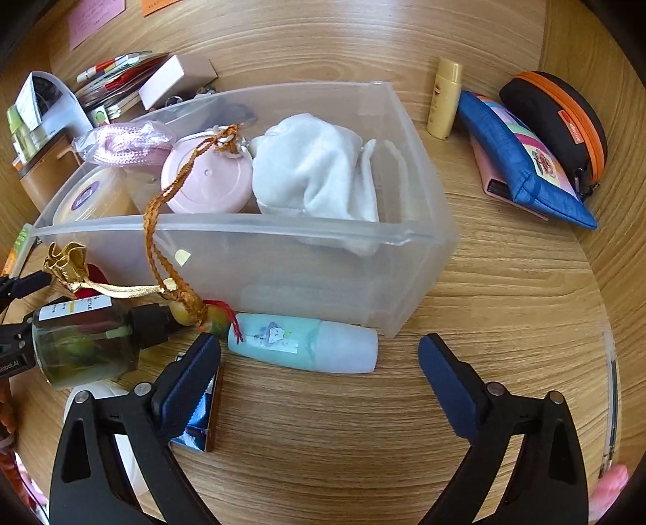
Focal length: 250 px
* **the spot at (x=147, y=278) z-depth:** 0.110 metres.
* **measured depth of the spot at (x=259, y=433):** 0.095 metres.
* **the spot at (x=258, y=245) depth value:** 0.074 metres.
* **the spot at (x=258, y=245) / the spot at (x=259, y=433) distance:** 0.086 metres.
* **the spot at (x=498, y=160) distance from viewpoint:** 0.150 metres.
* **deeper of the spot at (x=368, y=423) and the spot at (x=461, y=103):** The spot at (x=461, y=103).
